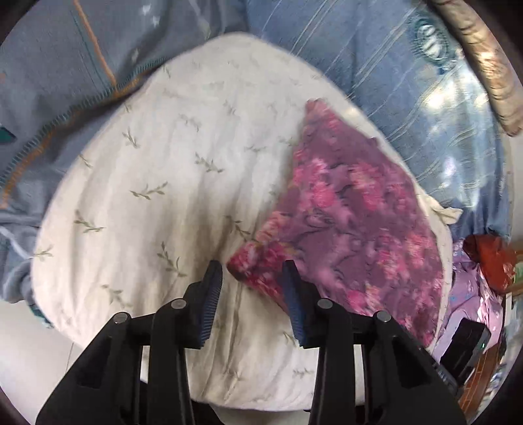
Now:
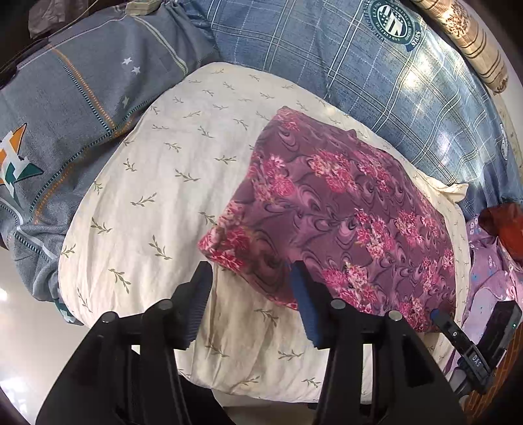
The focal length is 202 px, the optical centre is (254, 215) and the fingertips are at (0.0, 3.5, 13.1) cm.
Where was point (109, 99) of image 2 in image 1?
[115, 49]
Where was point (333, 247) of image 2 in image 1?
[359, 268]
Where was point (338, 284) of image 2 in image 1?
[358, 305]
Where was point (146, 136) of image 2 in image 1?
[155, 104]
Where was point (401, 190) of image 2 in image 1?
[415, 211]
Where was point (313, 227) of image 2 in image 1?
[347, 247]
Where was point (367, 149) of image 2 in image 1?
[391, 163]
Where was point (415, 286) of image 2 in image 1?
[411, 305]
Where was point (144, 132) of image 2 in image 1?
[152, 98]
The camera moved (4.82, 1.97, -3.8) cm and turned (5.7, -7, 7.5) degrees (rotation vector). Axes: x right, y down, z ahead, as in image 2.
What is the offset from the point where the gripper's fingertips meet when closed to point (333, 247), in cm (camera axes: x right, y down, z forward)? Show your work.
In image 1: (359, 268)
Lens distortion: too large to triangulate
Estimated depth ≈ 18.6 cm
Right of the camera ≈ 7.9 cm
Down from the camera ≈ 3.2 cm
From the fingertips = (right, down, depth) − fingertips = (7.9, 3.2, 18.6) − (0.0, 3.5, 13.1) = (7.9, -0.3, 5.5) cm
Would closing now pinch that exact spot? no
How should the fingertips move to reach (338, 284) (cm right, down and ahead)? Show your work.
In image 1: (358, 305)
Lens distortion: too large to triangulate
Estimated depth ≈ 17.8 cm
Right of the camera ≈ 8.3 cm
Down from the camera ≈ 6.8 cm
From the fingertips = (right, down, depth) − fingertips = (8.3, 6.8, 17.8) − (0.0, 3.5, 13.1) = (8.3, 3.3, 4.7) cm
Would closing now pinch that exact spot? no
